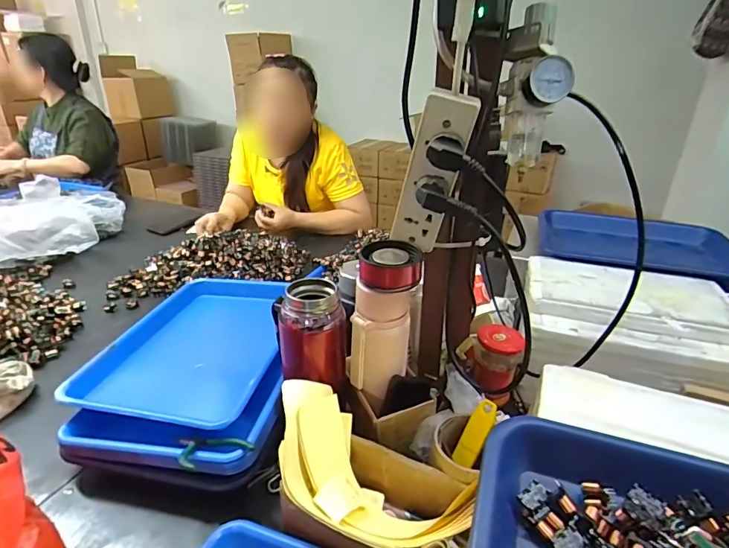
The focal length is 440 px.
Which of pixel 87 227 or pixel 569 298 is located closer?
pixel 569 298

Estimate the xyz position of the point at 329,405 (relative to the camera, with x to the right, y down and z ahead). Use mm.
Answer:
(-41, 152, 513)

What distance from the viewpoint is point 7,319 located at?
76.4cm

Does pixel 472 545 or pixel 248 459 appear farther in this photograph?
pixel 248 459

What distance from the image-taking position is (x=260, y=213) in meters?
1.262

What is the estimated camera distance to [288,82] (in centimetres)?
118.5

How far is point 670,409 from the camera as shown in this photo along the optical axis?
42.1 cm

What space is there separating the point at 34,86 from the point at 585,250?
216.0cm

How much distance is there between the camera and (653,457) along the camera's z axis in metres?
0.329

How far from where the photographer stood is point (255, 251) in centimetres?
104.6

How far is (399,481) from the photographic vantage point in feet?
1.611

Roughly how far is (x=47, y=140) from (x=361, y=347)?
6.724 ft

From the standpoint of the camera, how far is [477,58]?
42.9 cm

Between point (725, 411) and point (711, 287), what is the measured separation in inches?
13.17

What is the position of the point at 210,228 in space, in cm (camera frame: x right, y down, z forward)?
(-43.2, -12.8, 123.7)

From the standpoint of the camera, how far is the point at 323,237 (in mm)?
1362

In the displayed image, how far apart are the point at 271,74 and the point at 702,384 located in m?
1.135

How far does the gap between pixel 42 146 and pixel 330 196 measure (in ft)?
4.730

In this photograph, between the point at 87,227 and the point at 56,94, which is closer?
the point at 87,227

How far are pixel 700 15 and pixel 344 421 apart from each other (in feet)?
5.877

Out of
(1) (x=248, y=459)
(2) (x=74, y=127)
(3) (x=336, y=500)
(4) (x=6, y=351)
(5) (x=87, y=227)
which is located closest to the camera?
(3) (x=336, y=500)

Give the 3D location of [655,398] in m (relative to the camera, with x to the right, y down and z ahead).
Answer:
(0.284, 0.121, 0.431)

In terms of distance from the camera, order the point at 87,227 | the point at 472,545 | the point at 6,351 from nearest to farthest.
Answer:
the point at 472,545 → the point at 6,351 → the point at 87,227
